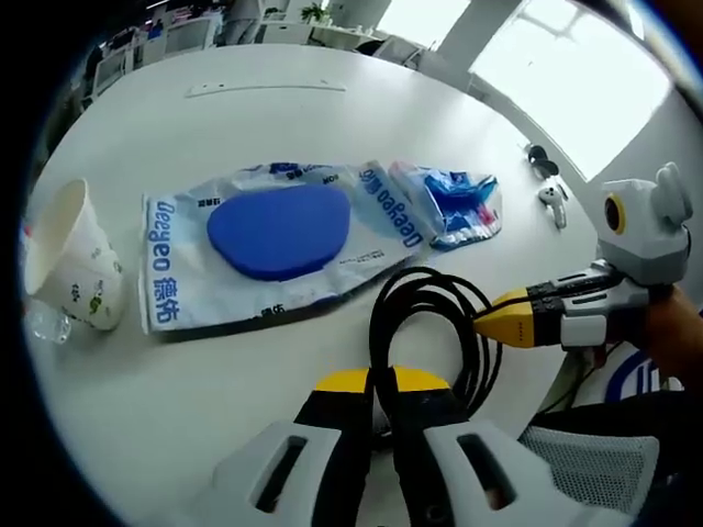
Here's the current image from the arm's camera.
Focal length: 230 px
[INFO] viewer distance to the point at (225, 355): 0.107 m
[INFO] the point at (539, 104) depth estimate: 1.330 m
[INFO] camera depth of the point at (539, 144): 1.485 m
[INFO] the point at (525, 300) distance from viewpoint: 0.140 m
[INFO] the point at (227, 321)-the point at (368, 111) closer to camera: the point at (227, 321)
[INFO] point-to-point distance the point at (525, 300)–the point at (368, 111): 0.351 m
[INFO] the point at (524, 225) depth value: 0.334 m
